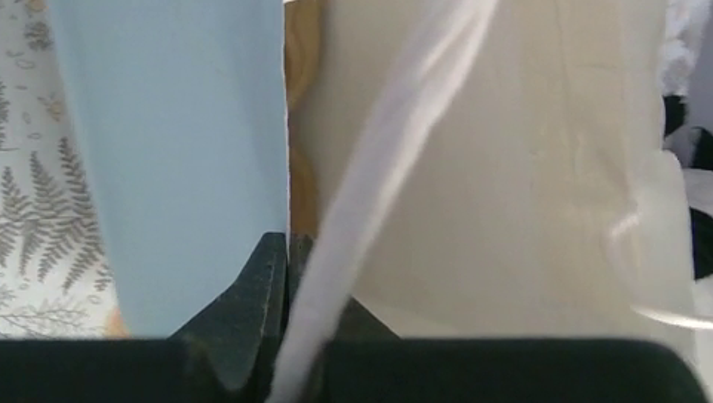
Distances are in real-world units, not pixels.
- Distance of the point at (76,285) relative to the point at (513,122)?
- 31.1 centimeters
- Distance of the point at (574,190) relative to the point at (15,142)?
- 31.5 centimeters
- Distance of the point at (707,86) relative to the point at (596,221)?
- 82.3 centimeters
